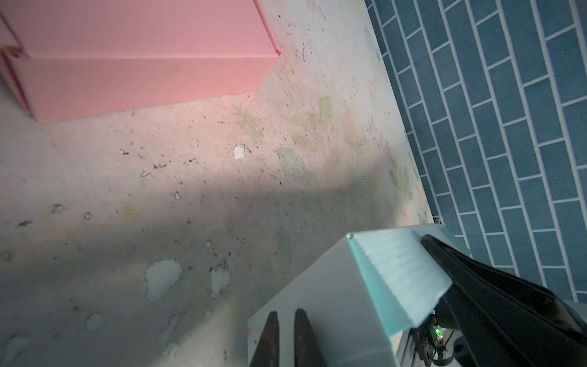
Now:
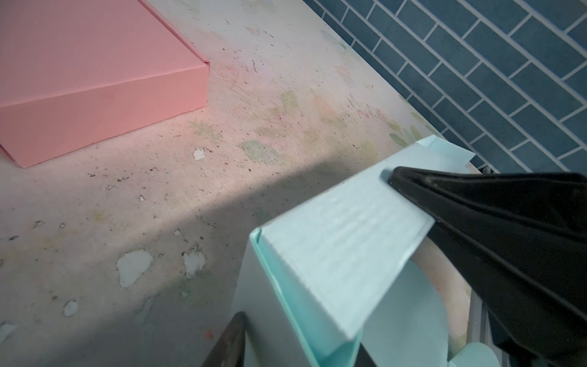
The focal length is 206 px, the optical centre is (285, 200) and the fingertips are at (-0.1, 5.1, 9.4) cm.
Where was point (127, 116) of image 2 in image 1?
[180, 89]
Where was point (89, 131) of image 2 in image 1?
[132, 96]
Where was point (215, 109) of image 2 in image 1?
[261, 97]
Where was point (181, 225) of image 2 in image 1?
[213, 236]
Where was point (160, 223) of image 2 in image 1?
[193, 230]
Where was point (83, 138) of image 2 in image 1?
[124, 103]
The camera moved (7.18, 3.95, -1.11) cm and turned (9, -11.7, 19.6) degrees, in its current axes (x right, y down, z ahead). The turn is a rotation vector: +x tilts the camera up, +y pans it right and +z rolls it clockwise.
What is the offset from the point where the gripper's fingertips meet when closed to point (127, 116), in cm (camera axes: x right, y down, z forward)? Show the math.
Same point in image 1: (180, 89)
Lens distortion: small
Corrected for the turn = (180, 89) rotated by (-9, 11.7, -19.6) degrees = (211, 163)
Disparity in x = 211 - 127 = 84 px
Pixels from centre = 211 - 285 = -74 px
Depth = (focal length * move right - pixels from centre * move ahead) / disparity = (206 * 7.18 - (-74) * (-1.11)) / 84 = (1479.08 - 82.14) / 84 = 1396.94 / 84 = 16.6 cm
Right of the camera ~ -12.7 cm
Down from the camera ~ -6.4 cm
From the fingertips = (right, down, depth) - fingertips = (-12.7, -6.4, 16.6) - (-0.1, 5.1, 9.4) = (-12.6, -11.5, 7.2) cm
Would closing now pinch that exact spot? no
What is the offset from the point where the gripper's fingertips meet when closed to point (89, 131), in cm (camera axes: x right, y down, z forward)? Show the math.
Same point in image 1: (132, 96)
Lens distortion: small
Corrected for the turn = (132, 96) rotated by (-9, 11.7, -19.6) degrees = (178, 184)
Disparity in x = 178 - 89 = 89 px
Pixels from centre = 178 - 285 = -107 px
Depth = (focal length * move right - pixels from centre * move ahead) / disparity = (206 * 7.18 - (-107) * (-1.11)) / 89 = (1479.08 - 118.77) / 89 = 1360.31 / 89 = 15.3 cm
Right of the camera ~ -14.6 cm
Down from the camera ~ -4.8 cm
From the fingertips = (right, down, depth) - fingertips = (-14.6, -4.8, 15.3) - (-0.1, 5.1, 9.4) = (-14.5, -9.9, 5.9) cm
Would closing now pinch that exact spot? no
